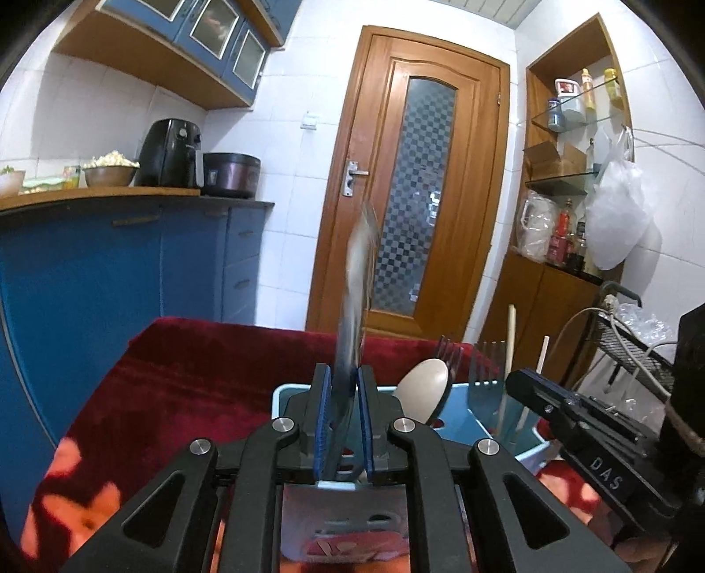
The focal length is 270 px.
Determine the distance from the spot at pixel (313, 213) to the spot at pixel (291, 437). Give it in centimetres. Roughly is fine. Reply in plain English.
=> The segment joining the spot at pixel (313, 213) and the spot at pixel (291, 437) has a length of 132 cm.
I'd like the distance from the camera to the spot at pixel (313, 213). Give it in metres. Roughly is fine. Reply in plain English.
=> Measured from the camera, the spot at pixel (313, 213) is 1.29 m away.
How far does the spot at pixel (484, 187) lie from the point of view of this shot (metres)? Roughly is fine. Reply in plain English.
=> From the lens, the spot at pixel (484, 187) is about 1.17 m away.
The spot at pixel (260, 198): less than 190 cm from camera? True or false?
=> True
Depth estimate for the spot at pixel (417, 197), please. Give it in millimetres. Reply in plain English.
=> Measured from the camera, the spot at pixel (417, 197) is 1235 mm away.
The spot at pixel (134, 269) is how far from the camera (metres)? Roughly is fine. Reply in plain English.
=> Measured from the camera, the spot at pixel (134, 269) is 0.50 m away.
